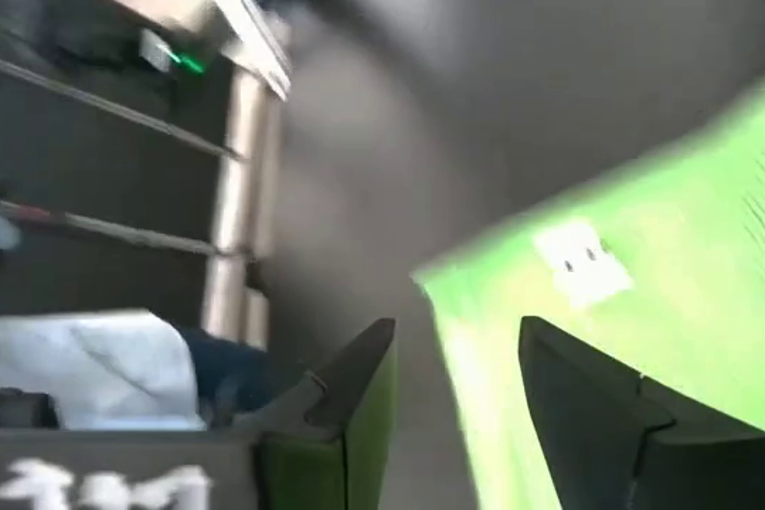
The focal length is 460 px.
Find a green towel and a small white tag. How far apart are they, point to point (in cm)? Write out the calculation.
Green towel: pixel (724, 218), depth ≈ 14.7 cm
Small white tag: pixel (591, 278), depth ≈ 17.4 cm
Offset across the image ≈ 3.9 cm
Depth offset = 17.4 − 14.7 = 2.7 cm
Distance = √(offset across the image² + depth offset²) = √(3.9² + 2.7²) = 4.7 cm
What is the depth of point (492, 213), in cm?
21.3
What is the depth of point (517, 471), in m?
0.179
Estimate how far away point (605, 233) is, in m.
0.174
